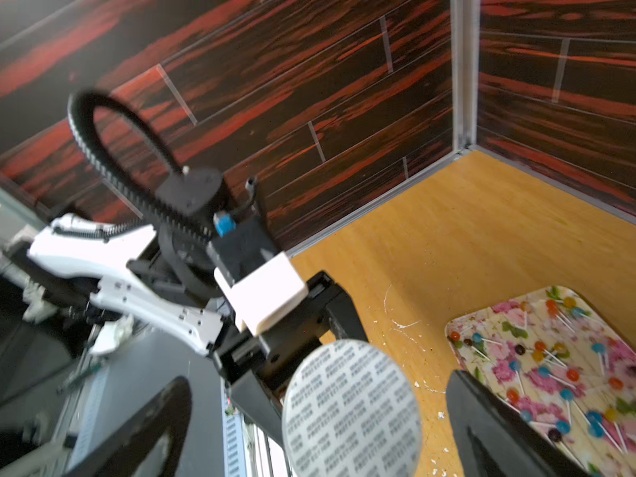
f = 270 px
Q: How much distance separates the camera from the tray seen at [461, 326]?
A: about 47.9 cm
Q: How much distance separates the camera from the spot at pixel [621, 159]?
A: about 48.4 cm
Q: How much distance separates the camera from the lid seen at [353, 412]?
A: about 10.3 cm
